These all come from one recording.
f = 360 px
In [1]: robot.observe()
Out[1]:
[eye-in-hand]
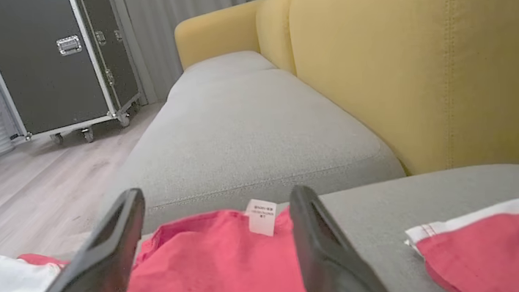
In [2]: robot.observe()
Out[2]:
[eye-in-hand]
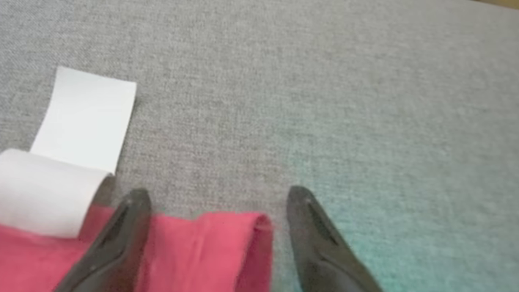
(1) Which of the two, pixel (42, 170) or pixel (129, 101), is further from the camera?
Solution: pixel (129, 101)
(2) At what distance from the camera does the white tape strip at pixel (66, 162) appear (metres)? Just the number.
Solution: 0.09
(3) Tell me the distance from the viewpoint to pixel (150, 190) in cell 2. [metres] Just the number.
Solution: 0.10
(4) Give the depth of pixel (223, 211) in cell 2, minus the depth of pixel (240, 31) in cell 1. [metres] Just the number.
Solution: -2.58
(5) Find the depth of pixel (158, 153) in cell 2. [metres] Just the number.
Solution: 0.11
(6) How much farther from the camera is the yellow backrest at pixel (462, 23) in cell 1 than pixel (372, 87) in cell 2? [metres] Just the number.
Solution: 0.37
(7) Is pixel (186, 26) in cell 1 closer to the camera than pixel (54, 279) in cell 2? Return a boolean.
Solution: False
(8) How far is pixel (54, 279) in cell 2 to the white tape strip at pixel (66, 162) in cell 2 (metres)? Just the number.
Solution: 0.03
